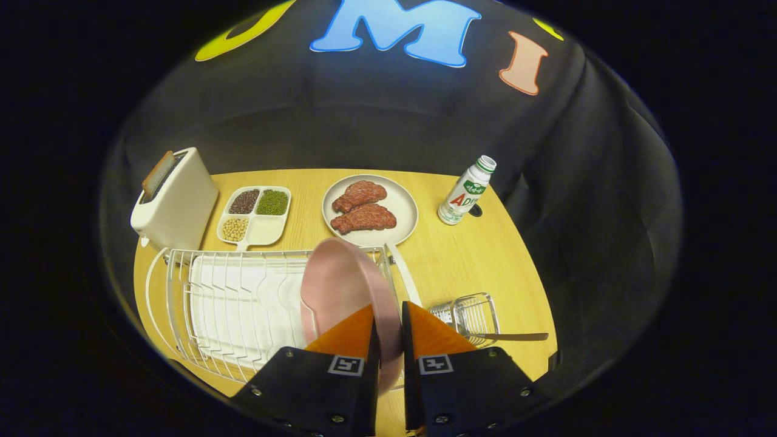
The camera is 33.1 centimeters above the table.
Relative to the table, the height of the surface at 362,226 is 1.8 centimeters.
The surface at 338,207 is 1.9 centimeters above the table.
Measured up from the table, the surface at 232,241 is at 1.7 centimeters.
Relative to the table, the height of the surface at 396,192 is 1.8 centimeters.
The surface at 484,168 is 18.0 centimeters above the table.
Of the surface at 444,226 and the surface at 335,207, the surface at 335,207 is higher.
